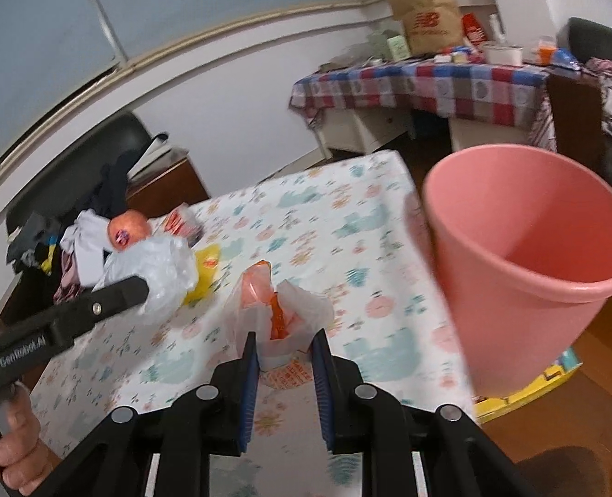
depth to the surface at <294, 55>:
134cm
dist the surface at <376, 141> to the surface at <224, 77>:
85cm
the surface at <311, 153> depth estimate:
166cm
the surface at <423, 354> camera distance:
16cm
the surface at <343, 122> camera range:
138cm
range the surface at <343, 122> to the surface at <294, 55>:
51cm
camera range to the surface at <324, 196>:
36cm
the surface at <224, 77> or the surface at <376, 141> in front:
the surface at <224, 77>
